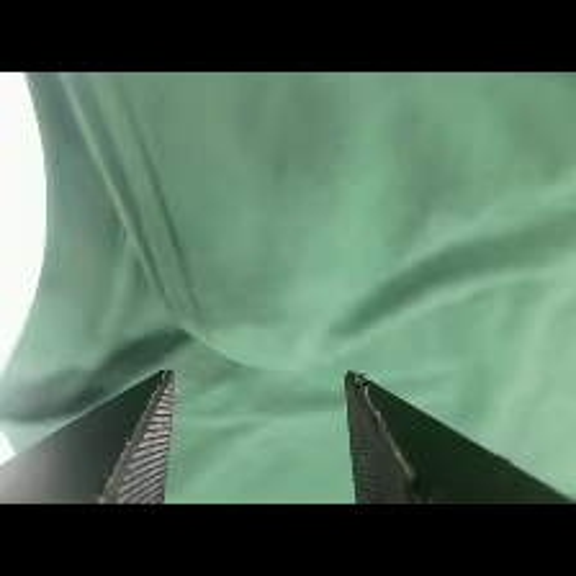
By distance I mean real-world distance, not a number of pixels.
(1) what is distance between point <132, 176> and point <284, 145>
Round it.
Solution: 5 centimetres
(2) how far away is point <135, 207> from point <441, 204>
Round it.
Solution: 11 centimetres
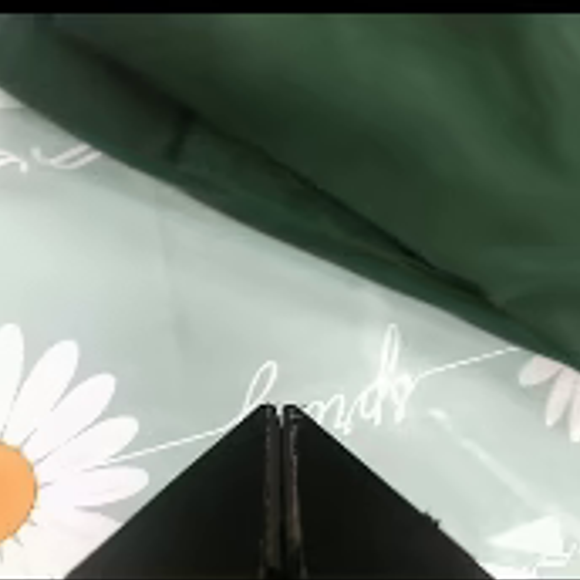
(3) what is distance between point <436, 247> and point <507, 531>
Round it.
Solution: 15 centimetres
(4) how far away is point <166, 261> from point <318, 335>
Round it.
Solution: 7 centimetres
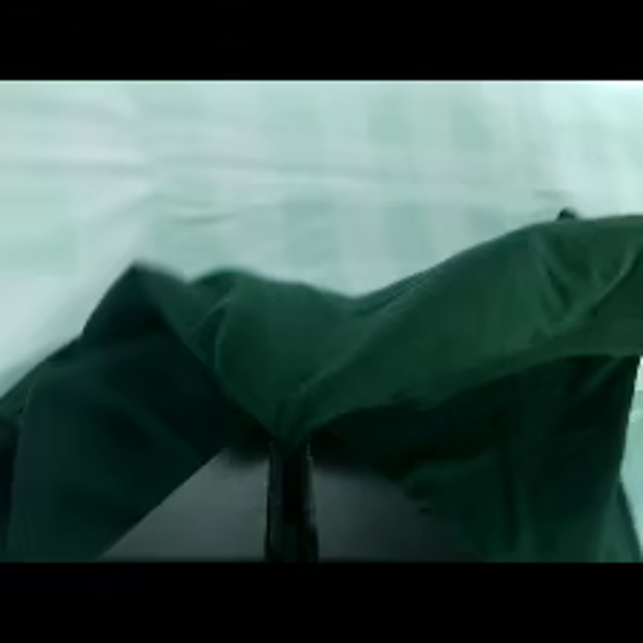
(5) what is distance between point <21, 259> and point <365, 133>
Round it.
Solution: 23 centimetres
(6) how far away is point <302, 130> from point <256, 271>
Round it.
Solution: 9 centimetres
